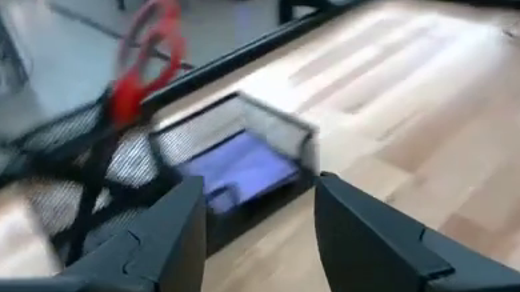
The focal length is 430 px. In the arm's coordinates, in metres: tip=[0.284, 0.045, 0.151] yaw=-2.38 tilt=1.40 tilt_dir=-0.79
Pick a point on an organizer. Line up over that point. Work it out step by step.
Organizer: at (199, 163)
Spot straight below the gripper: below the image
Offset right in the image ≈ -0.053 m
Offset up in the image ≈ 0.215 m
Image right, in the arm's axes = (cos(yaw), sin(yaw)) = (cos(-2.38), sin(-2.38)) = (-0.724, -0.690)
Image up, in the arm's axes = (-sin(yaw), cos(yaw)) = (0.690, -0.724)
Move = offset right × image right + offset up × image up = -0.053 × (-0.724, -0.690) + 0.215 × (0.690, -0.724) = (0.187, -0.119) m
New position = tip + move = (0.284, 0.045) + (0.187, -0.119) = (0.471, -0.074) m
Length of the move = √(0.187² + (-0.119)²) = 0.222 m
Lined up before moving (within 0.02 m)? 0.222 ≥ 0.02, so no
